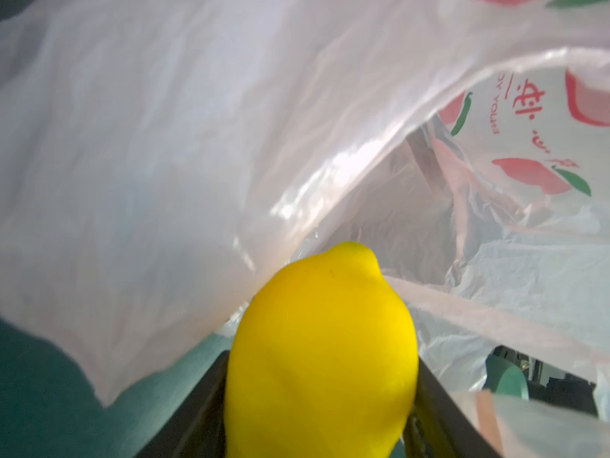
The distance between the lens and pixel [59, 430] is sixteen centimetres.
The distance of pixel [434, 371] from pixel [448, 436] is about ten centimetres.
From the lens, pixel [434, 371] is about fifteen centimetres away.
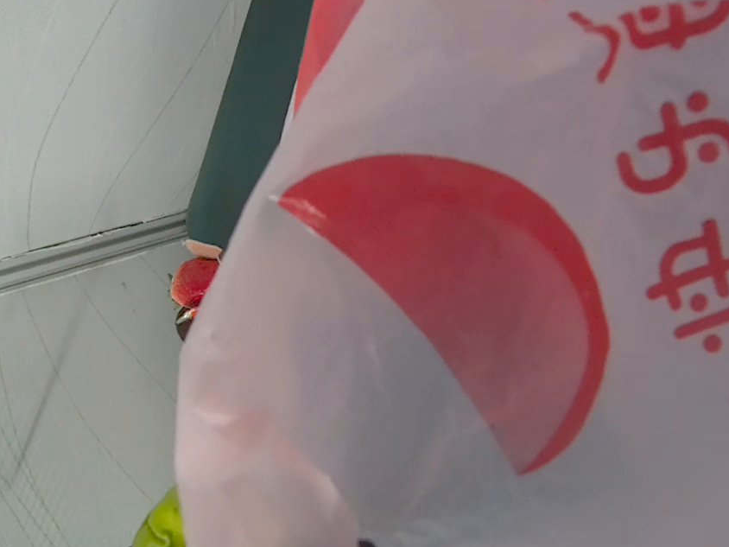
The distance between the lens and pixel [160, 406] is seventy-nine centimetres.
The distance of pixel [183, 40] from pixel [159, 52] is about three centimetres.
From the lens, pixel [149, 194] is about seventy-nine centimetres away.
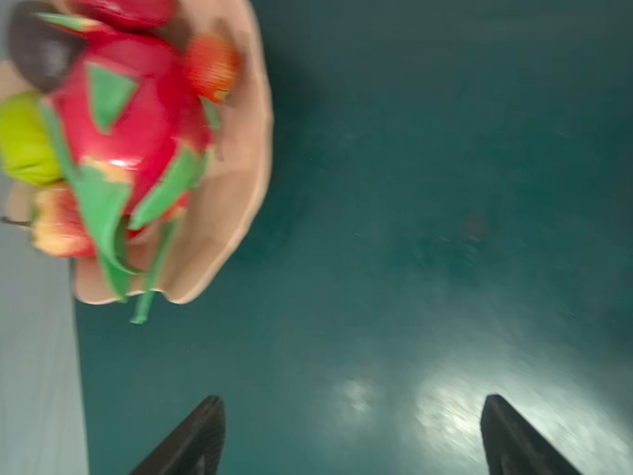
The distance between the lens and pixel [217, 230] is twenty-six centimetres.
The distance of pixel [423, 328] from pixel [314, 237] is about eleven centimetres.
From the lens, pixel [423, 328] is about twenty-four centimetres away.
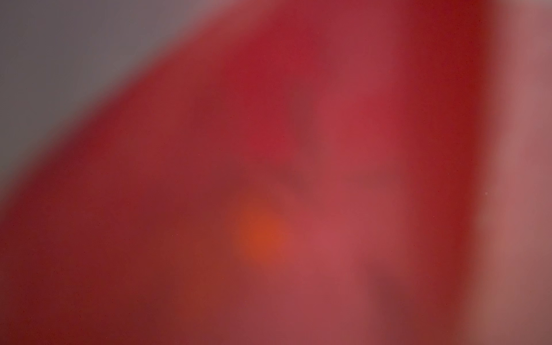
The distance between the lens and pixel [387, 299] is six centimetres.
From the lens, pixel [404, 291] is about six centimetres away.
